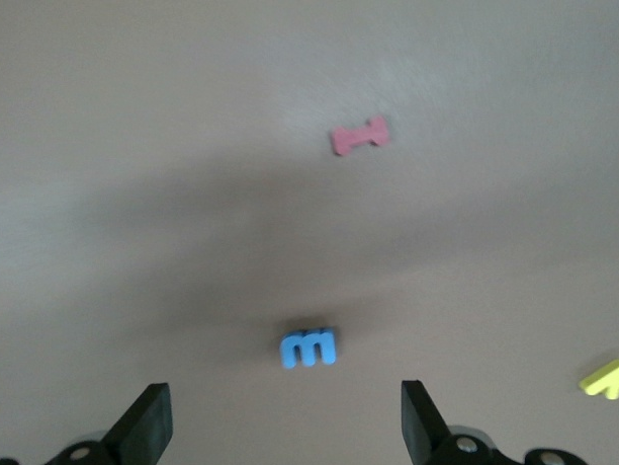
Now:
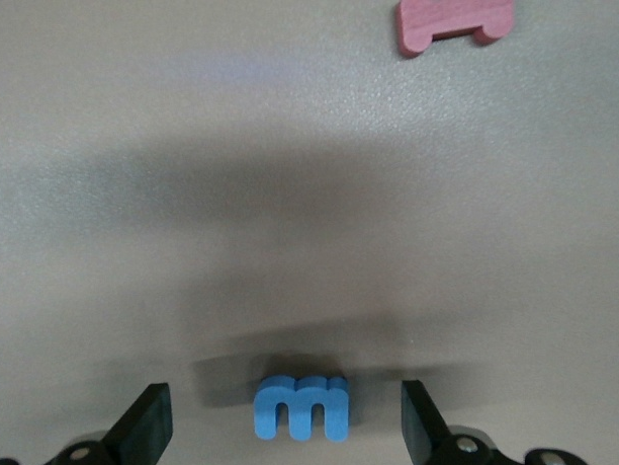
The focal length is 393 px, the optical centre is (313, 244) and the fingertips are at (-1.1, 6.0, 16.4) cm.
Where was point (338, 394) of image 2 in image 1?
[327, 336]
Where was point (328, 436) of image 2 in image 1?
[324, 360]
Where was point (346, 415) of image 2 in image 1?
[333, 347]
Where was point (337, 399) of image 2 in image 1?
[327, 338]
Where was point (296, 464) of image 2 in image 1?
[309, 380]
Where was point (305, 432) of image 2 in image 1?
[312, 360]
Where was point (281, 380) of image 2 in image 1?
[295, 333]
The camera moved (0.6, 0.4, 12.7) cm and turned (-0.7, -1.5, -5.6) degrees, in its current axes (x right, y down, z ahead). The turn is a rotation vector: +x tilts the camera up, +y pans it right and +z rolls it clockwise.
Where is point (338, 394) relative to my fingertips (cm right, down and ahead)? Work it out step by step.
Same point in image 1: (327, 336)
Lens distortion: small
Corrected for the turn = (327, 336) rotated by (0.7, 1.5, 5.6) degrees = (328, 332)
Parallax in y = 332 - 394 = -62 px
Pixels from centre = 332 - 244 = 88 px
Depth = (focal length * move down - pixels from centre * move ahead) / parallax = (393 * 0.4 - 88 * 12.7) / (-62) = (157.2 - 1117.6) / (-62) = -960.4 / (-62) = 15.5 cm
Right of the camera = (x - centre x) * depth / focal length = (338 - 313) * 15.5 / 393 = 1.0 cm
Down from the camera = (y - centre y) * depth / focal length = (394 - 244) * 15.5 / 393 = 5.9 cm
Offset = (right, down, depth) - fingertips = (1.0, 5.9, 15.5) - (-1.1, 6.0, 16.4) = (2.1, -0.1, -0.9) cm
Would the fingertips close on that exact spot? maybe
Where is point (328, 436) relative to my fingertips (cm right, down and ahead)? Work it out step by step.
Same point in image 1: (324, 360)
Lens distortion: small
Corrected for the turn = (324, 360) rotated by (0.7, 1.5, 5.6) degrees = (323, 356)
Parallax in y = 356 - 436 = -80 px
Pixels from centre = 356 - 244 = 112 px
Depth = (focal length * move down - pixels from centre * move ahead) / parallax = (393 * 0.4 - 112 * 12.7) / (-80) = (157.2 - 1422.4) / (-80) = -1265.2 / (-80) = 15.8 cm
Right of the camera = (x - centre x) * depth / focal length = (328 - 313) * 15.8 / 393 = 0.6 cm
Down from the camera = (y - centre y) * depth / focal length = (436 - 244) * 15.8 / 393 = 7.7 cm
Offset = (right, down, depth) - fingertips = (0.6, 7.7, 15.8) - (-1.1, 6.0, 16.4) = (1.7, 1.7, -0.6) cm
Would the fingertips close on that exact spot? maybe
